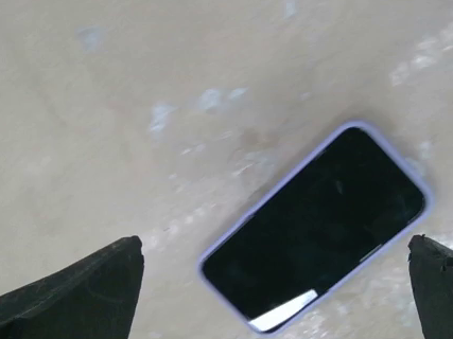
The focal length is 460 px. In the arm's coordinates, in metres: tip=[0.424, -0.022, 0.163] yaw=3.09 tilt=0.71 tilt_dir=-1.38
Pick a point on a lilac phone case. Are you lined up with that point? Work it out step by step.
Lilac phone case: pixel (358, 124)
Going straight down, the gripper lands at: (319, 205)
Gap right in the image ~ 0.021 m
Gap up in the image ~ 0.049 m
Image right, in the arm's axes = (cos(yaw), sin(yaw)) = (cos(3.09), sin(3.09)) = (-0.999, 0.052)
Image up, in the arm's axes = (-sin(yaw), cos(yaw)) = (-0.052, -0.999)
Move = gap right * image right + gap up * image up = 0.021 * (-0.999, 0.052) + 0.049 * (-0.052, -0.999) = (-0.024, -0.048) m
Goal = tip + move = (0.424, -0.022) + (-0.024, -0.048) = (0.400, -0.070) m
Distance to move = sqrt((-0.024)**2 + (-0.048)**2) = 0.054 m
Lined up (within 0.02 m)? 0.054 >= 0.02, so no
